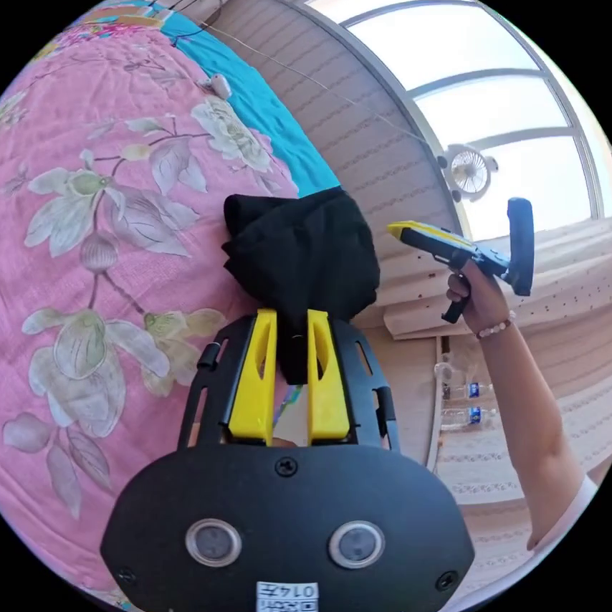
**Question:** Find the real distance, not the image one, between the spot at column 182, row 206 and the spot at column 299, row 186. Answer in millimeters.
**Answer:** 274 mm

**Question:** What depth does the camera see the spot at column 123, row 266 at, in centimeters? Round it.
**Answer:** 13 cm

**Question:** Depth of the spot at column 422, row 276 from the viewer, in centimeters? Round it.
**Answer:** 109 cm

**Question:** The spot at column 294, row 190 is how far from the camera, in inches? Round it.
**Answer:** 14 in

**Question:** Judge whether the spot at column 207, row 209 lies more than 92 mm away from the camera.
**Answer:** yes

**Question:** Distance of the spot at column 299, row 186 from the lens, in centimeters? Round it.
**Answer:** 38 cm

